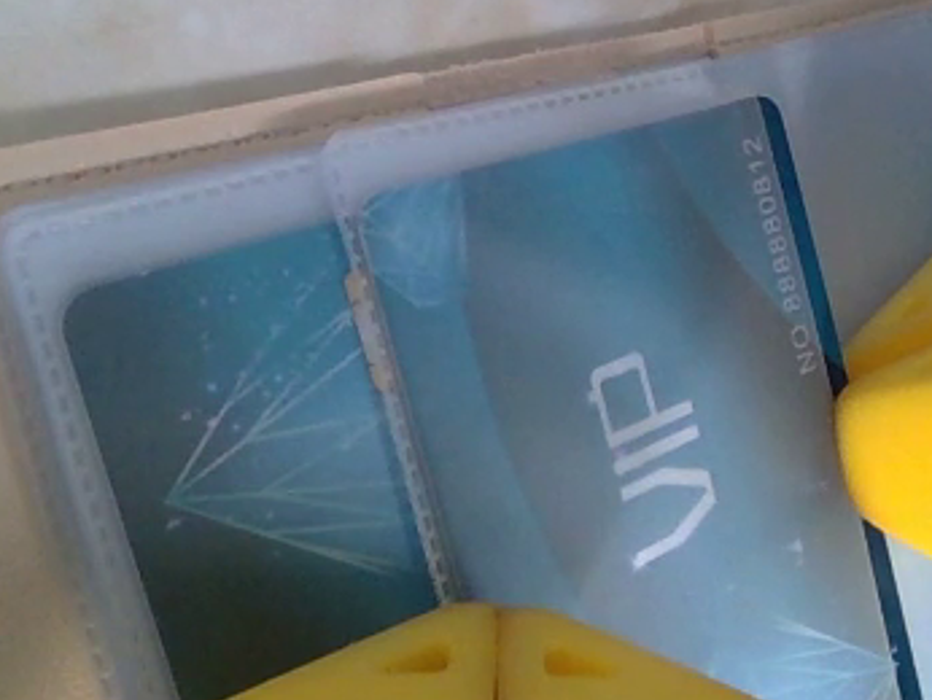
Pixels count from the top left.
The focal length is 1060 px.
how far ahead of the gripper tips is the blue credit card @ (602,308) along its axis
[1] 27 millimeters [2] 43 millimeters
[1] 27 millimeters
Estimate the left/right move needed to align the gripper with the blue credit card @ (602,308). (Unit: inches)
right 0.4 inches
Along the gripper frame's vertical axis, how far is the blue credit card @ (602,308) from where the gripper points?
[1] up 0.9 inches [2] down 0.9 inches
[1] up 0.9 inches
